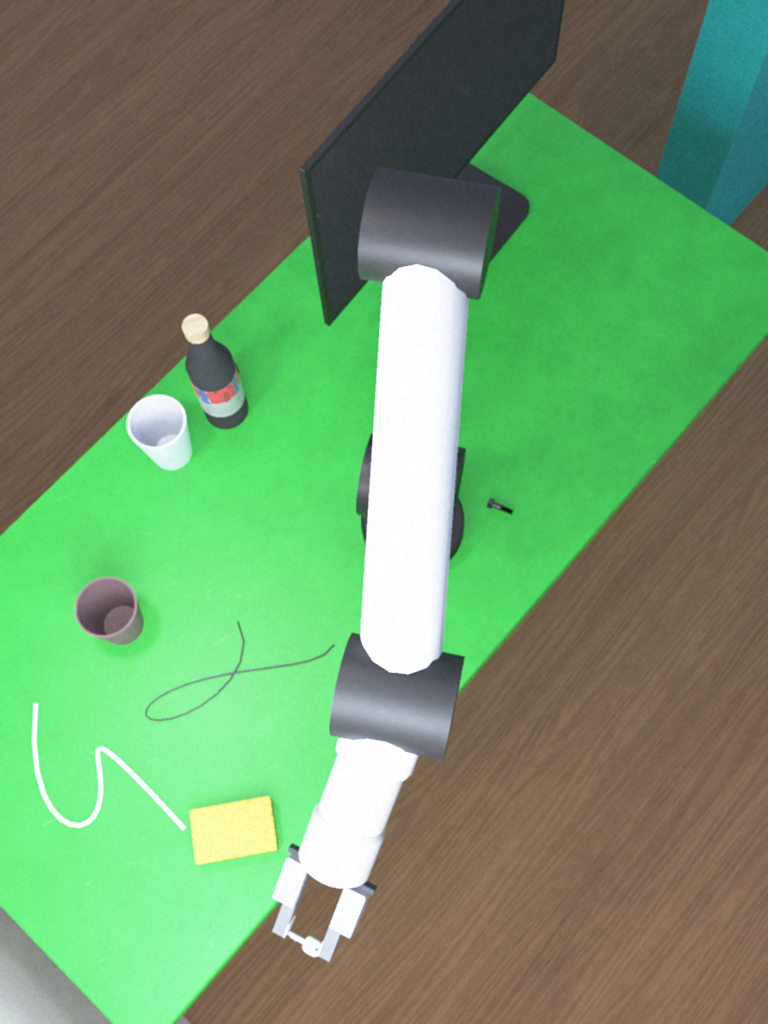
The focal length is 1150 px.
I need to know which of the monitor at x=427, y=125 and the key at x=307, y=943 is farther from the camera. Answer: That's the monitor.
I need to know which of the cup at x=109, y=611 and the point at x=172, y=343 is farther from the camera. Answer: That's the point at x=172, y=343.
I need to know which of the sponge at x=234, y=830 and the point at x=506, y=208 is farther from the camera. Answer: That's the point at x=506, y=208.
I need to know which of the point at x=282, y=914 and the point at x=730, y=116 is farther from the camera. Answer: That's the point at x=730, y=116.
I need to know which of the point at x=197, y=859 and the point at x=414, y=625 is farther from the camera. Answer: That's the point at x=197, y=859.
How far away does the point at x=327, y=427 sit from the point where this was shot? Answer: 1.55 m from the camera.
